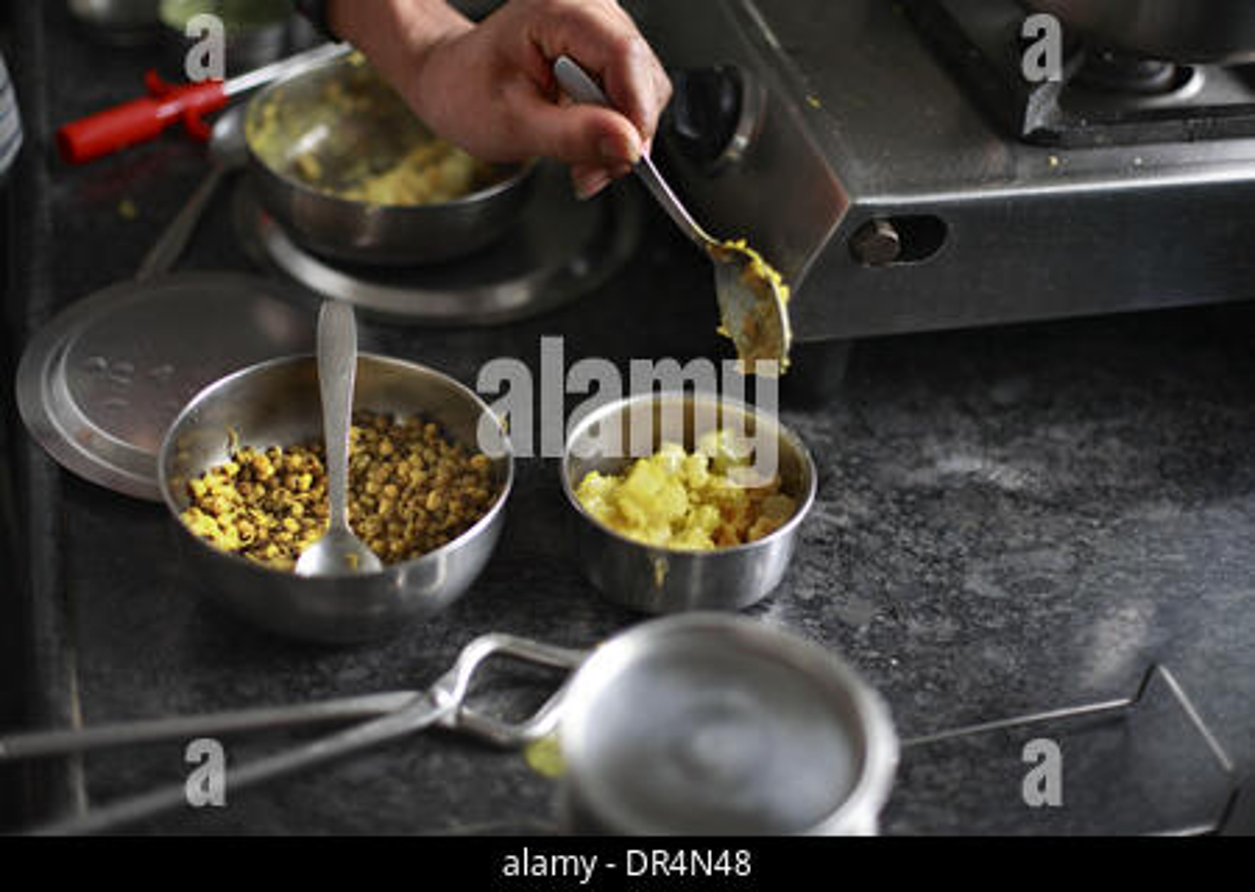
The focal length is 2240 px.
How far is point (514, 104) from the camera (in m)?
0.951
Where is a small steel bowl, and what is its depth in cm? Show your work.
Pixel: (299, 422)
Edge pixels: (160, 452), (497, 539)
Apparent size = √((497 - 160)² + (539 - 452)²) = 348 px
Actual size ≈ 13.4 cm
Depth = focal length · actual size / apparent size = 2240 · 13.4 / 348 = 86.3 cm
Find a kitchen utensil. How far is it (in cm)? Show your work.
Pixel: (324, 748)
Edge pixels: (1, 759), (581, 659)
Apparent size = √((581 - 1)² + (759 - 659)²) = 589 px
Actual size ≈ 21.0 cm
Depth = focal length · actual size / apparent size = 2240 · 21.0 / 589 = 79.9 cm
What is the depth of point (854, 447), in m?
0.959
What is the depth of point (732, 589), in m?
0.853
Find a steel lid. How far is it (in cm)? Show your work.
Pixel: (723, 734)
Edge pixels: (564, 720), (896, 748)
Apparent size = √((896 - 564)² + (748 - 720)²) = 333 px
Actual size ≈ 10.3 cm
Depth = focal length · actual size / apparent size = 2240 · 10.3 / 333 = 69.3 cm
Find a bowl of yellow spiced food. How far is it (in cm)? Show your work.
Pixel: (288, 503)
Edge pixels: (165, 500), (508, 491)
Apparent size = √((508 - 165)² + (500 - 491)²) = 343 px
Actual size ≈ 13.4 cm
Depth = focal length · actual size / apparent size = 2240 · 13.4 / 343 = 87.5 cm
